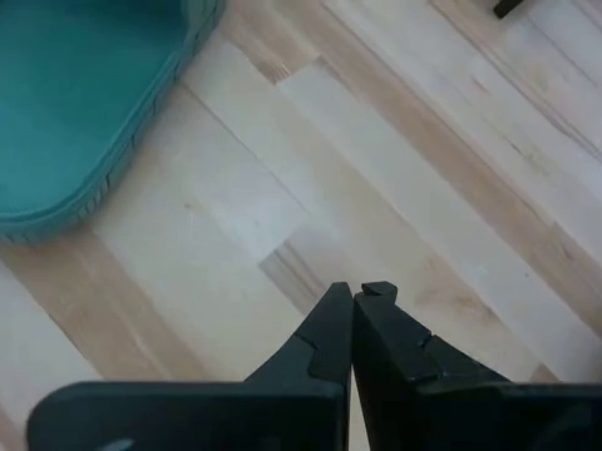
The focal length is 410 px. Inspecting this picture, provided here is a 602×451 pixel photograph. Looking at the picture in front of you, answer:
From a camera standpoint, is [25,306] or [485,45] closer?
[25,306]

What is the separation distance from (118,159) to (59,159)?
27 millimetres

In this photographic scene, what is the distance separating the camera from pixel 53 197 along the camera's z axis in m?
0.187

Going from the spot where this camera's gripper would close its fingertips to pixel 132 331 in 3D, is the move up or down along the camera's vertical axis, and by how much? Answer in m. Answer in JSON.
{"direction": "down", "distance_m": 0.033}

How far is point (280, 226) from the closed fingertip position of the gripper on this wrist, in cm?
12.8

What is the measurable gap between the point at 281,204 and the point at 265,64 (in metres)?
0.099

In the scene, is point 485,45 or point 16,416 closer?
point 16,416

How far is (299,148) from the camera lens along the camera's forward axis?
25.2cm

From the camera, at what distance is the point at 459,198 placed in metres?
0.266

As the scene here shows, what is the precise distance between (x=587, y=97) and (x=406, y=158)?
0.614 ft

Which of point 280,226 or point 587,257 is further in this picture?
point 587,257

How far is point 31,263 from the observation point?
20.0cm

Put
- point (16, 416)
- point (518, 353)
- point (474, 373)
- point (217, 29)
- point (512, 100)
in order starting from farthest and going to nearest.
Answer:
point (512, 100) → point (217, 29) → point (518, 353) → point (16, 416) → point (474, 373)

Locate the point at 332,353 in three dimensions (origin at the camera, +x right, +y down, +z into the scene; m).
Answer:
(0.005, 0.021, 0.067)

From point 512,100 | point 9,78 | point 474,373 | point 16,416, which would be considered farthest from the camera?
point 512,100

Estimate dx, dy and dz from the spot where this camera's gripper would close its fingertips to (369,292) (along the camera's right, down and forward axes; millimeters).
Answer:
(4, -3, -10)

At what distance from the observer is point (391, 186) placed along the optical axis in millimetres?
258

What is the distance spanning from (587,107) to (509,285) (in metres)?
0.182

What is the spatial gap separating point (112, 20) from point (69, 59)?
0.032 metres

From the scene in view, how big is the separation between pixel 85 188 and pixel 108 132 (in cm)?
3.1

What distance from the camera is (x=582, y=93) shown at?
32.8cm

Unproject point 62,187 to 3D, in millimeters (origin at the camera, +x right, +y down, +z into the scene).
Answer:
(-110, -18, 190)

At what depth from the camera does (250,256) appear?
0.224m

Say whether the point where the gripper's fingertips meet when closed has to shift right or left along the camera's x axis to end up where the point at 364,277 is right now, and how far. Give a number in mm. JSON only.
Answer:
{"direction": "right", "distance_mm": 23}

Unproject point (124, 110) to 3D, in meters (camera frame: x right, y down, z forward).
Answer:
(-0.090, -0.059, 0.210)

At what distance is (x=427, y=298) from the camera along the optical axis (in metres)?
0.238

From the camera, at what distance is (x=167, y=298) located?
208 millimetres
